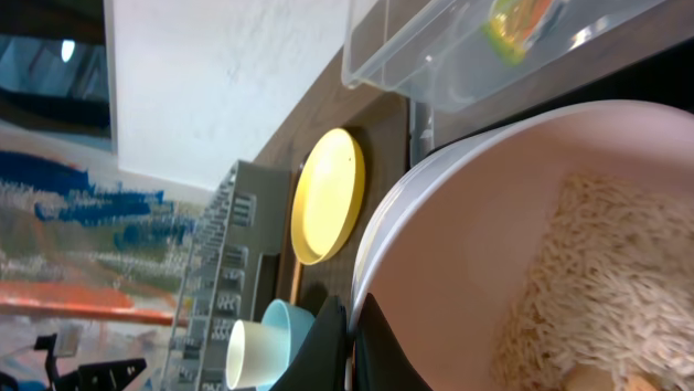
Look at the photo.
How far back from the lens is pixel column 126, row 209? 1103 millimetres
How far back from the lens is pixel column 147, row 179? 1161 millimetres
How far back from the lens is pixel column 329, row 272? 451 millimetres
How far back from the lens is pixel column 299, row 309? 444 millimetres
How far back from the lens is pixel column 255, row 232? 625 millimetres
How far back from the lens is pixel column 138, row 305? 1044 millimetres
